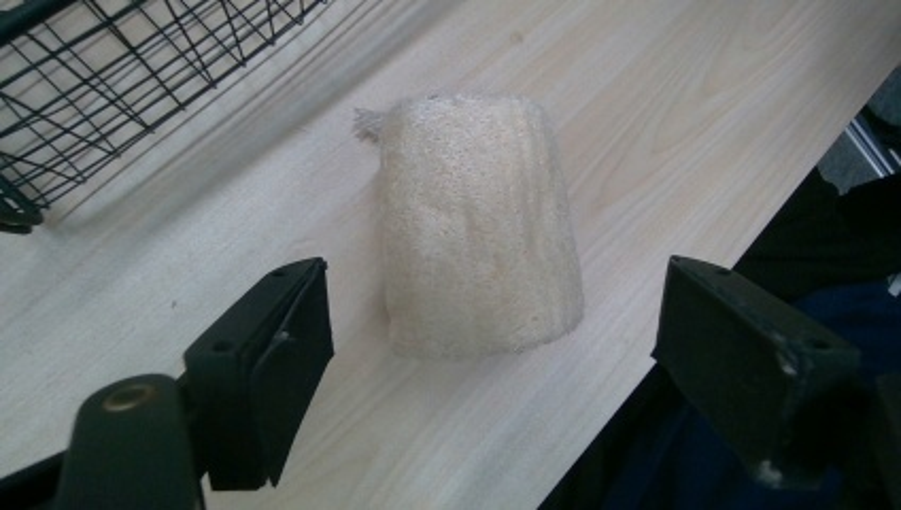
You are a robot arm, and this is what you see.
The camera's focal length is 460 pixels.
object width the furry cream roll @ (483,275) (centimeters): 5.8
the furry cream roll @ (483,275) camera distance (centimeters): 13.0
